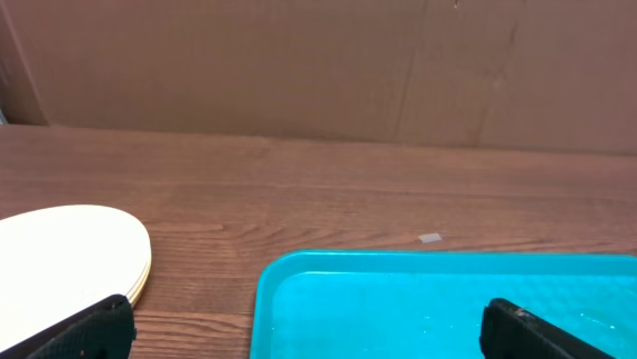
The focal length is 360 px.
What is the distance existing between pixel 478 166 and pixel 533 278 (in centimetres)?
25.4

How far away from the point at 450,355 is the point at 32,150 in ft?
1.991

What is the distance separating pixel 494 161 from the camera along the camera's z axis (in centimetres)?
59.2

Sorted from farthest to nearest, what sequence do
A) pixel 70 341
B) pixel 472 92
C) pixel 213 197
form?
pixel 472 92
pixel 213 197
pixel 70 341

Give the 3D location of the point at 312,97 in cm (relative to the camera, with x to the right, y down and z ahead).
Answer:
(-1.1, -13.3, 58.8)

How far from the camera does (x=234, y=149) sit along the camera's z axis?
1.865ft

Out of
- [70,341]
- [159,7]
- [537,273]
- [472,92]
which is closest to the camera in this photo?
[70,341]

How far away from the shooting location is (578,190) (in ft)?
1.732

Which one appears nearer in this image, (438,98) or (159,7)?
(159,7)

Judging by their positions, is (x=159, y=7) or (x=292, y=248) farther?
(x=159, y=7)

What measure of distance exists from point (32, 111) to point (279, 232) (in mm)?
528

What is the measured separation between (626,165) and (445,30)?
0.395m

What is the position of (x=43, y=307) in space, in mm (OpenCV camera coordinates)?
(-225, 105, 283)

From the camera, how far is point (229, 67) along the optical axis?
56.2cm

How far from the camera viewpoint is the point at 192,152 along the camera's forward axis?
547 mm

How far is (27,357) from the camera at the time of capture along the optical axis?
60mm

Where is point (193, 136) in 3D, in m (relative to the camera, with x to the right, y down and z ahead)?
(-0.210, -0.073, 0.601)

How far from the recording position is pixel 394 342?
11.03 inches

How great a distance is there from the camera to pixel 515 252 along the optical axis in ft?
1.285

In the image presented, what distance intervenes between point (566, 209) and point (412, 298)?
296 mm

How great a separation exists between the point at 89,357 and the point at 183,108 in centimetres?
57.4

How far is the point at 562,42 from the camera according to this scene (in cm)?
55.3

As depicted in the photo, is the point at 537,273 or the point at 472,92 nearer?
the point at 537,273
